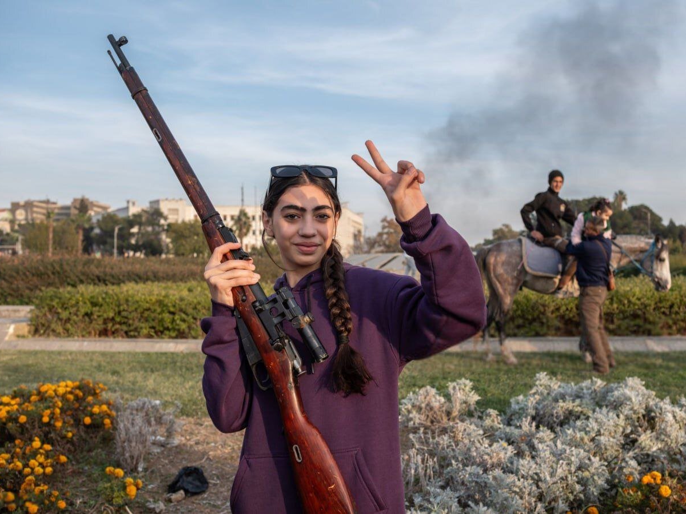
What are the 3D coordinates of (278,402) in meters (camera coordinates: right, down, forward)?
(-0.23, 0.52, 2.37)

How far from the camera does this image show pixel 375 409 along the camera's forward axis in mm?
2362

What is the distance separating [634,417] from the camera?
5.54 m

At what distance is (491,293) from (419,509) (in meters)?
7.22

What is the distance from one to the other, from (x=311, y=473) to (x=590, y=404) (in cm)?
448

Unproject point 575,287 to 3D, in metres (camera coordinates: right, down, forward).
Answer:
(3.85, 0.51, 11.12)

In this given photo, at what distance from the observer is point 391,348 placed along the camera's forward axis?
2.42 m

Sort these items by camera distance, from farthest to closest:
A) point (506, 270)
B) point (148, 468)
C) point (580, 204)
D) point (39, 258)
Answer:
point (580, 204), point (39, 258), point (506, 270), point (148, 468)

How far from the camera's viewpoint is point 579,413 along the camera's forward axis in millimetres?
5965

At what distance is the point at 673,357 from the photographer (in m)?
11.0

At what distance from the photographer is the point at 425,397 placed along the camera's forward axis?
6.43m

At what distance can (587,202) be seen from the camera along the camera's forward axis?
114 ft

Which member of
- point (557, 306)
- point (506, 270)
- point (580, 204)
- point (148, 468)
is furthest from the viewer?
point (580, 204)

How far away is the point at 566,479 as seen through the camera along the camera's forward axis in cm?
450

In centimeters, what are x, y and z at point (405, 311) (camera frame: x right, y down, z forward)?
(22, 19, 235)

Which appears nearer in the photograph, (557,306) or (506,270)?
(506,270)

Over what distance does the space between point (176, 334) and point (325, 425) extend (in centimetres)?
1286

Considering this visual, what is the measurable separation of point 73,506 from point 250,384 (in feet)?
10.3

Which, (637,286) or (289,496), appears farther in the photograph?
(637,286)

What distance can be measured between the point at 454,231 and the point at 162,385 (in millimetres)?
7972

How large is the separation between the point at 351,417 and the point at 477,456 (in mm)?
2852

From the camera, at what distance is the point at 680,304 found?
43.1ft

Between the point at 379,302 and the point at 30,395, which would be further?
the point at 30,395
